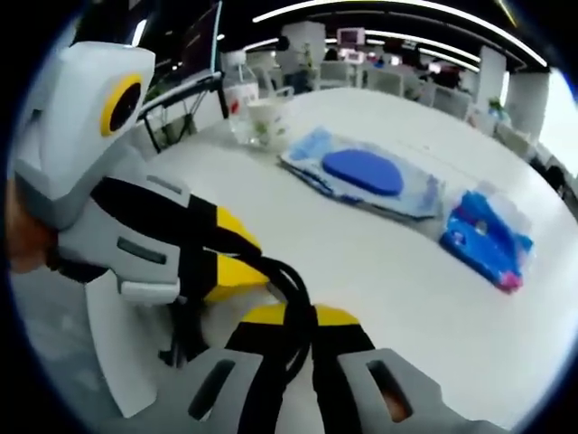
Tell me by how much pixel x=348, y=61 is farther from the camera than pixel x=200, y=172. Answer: roughly 2.045 metres
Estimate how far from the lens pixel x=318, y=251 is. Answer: roughly 0.166 metres
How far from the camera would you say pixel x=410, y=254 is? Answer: roughly 0.154 metres
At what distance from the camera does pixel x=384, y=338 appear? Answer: roughly 0.109 metres
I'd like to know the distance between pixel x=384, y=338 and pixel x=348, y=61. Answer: roughly 3.637 metres
